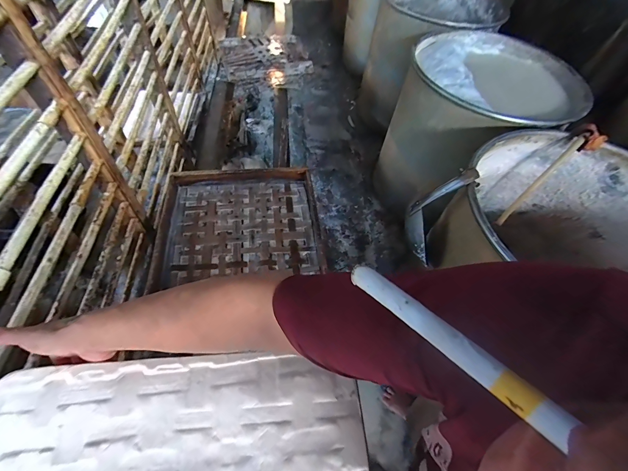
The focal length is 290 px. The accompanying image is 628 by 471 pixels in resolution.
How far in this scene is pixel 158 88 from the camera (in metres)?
1.389

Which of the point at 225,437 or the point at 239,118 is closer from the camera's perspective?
the point at 225,437

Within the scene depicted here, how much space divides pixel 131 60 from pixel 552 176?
183.1 cm

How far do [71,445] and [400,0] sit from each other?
8.367 ft

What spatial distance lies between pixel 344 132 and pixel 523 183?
131.1 centimetres

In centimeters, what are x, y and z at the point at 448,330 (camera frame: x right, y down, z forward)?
(4.1, 2.8, 8.8)

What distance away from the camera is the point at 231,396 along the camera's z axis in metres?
0.401

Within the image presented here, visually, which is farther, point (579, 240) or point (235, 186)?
point (579, 240)

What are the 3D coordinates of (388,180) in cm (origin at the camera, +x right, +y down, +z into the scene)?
(42.4, -31.3, 167.1)

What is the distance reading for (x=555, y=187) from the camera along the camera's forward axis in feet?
4.161

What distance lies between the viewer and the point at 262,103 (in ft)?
7.361

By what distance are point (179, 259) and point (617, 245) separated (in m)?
1.717

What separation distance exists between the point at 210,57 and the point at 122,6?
1.341 m

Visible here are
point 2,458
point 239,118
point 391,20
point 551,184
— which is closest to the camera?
point 2,458

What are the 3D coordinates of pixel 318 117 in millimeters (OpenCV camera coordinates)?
(38, -914, 2269)

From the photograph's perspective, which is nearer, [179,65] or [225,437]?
[225,437]

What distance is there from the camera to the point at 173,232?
1008mm

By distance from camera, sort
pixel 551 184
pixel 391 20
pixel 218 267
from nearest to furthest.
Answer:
pixel 218 267 < pixel 551 184 < pixel 391 20

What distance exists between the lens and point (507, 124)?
1128 mm

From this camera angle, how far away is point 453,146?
1.283 meters

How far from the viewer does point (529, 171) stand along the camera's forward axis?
1.250 metres

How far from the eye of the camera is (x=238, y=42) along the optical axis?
1673mm

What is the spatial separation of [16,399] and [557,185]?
173.1 centimetres
